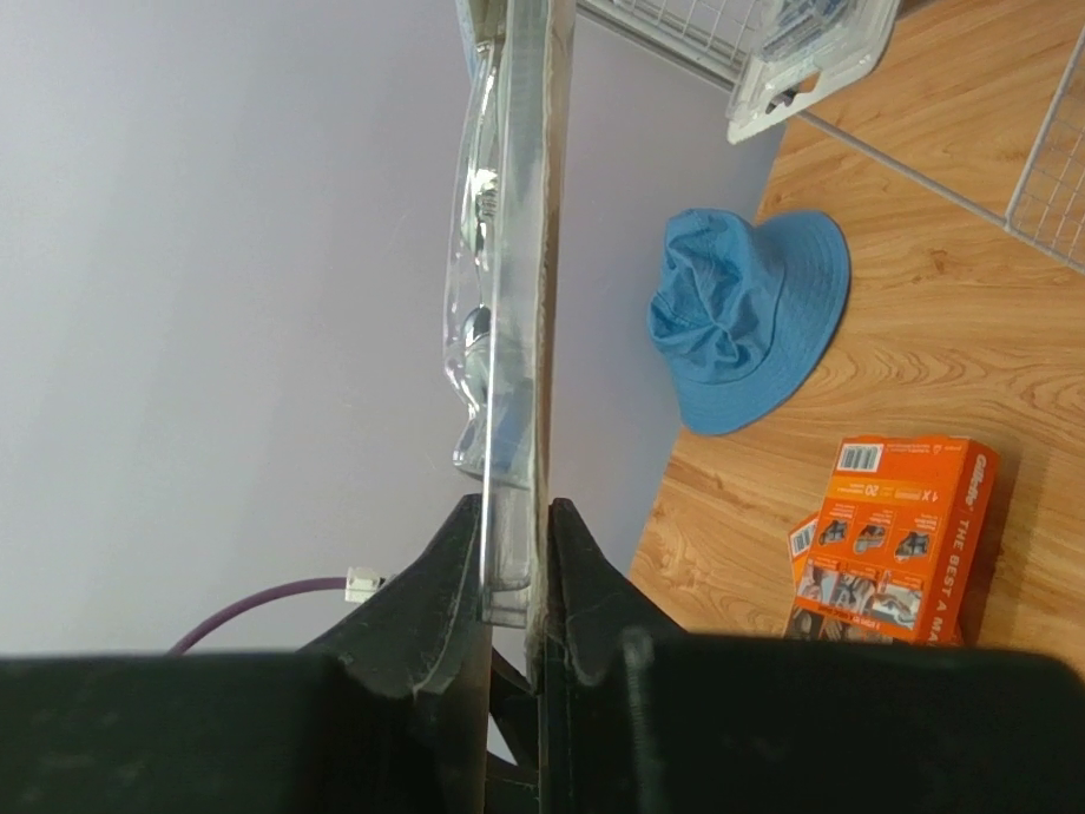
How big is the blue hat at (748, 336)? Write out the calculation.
True size ≈ 17.7 cm
Edges: (747, 424), (750, 226)
Size in the image = √((750 − 747)² + (424 − 226)²) = 198 px
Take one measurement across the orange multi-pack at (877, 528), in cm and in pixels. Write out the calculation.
True size ≈ 9.7 cm
Edges: (818, 515), (974, 549)
Size in the image = √((974 − 818)² + (549 − 515)²) = 160 px
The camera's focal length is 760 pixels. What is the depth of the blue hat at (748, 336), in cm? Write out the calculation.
Depth = focal length × true size ÷ size in the image = 760 × 17.7 ÷ 198 = 67.9 cm
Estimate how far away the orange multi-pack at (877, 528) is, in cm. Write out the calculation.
Depth = focal length × true size ÷ size in the image = 760 × 9.7 ÷ 160 = 46.1 cm
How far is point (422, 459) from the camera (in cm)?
82.3
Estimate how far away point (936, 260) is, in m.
0.54
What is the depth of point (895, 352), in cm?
55.0
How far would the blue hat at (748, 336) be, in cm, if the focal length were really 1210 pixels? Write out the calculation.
Depth = focal length × true size ÷ size in the image = 1210 × 17.7 ÷ 198 = 108.2 cm
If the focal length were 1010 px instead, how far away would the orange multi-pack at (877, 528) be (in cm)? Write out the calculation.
Depth = focal length × true size ÷ size in the image = 1010 × 9.7 ÷ 160 = 61.2 cm
